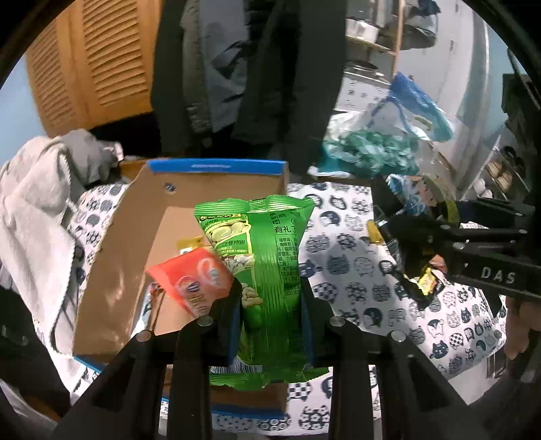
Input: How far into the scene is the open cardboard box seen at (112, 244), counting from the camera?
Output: 8.4 in
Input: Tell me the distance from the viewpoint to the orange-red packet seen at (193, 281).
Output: 8.5 in
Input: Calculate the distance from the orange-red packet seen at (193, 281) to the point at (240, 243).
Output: 5.3 in
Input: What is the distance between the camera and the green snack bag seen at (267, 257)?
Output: 4.2 in
